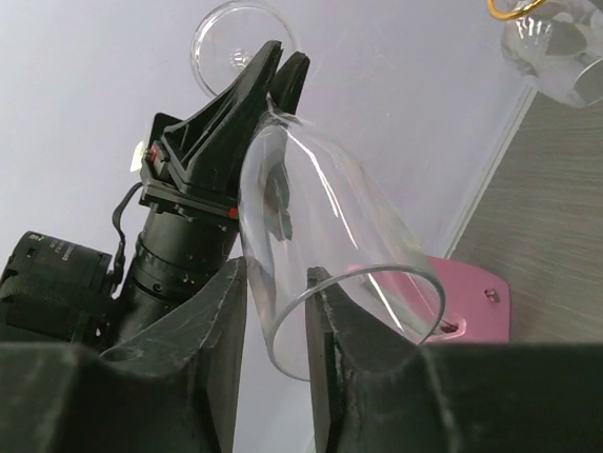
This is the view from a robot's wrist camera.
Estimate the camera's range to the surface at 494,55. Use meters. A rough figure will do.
0.76 m

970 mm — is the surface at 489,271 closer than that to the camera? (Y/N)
Y

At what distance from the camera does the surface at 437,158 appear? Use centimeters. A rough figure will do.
75 cm

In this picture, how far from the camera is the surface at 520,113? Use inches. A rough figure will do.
28 in

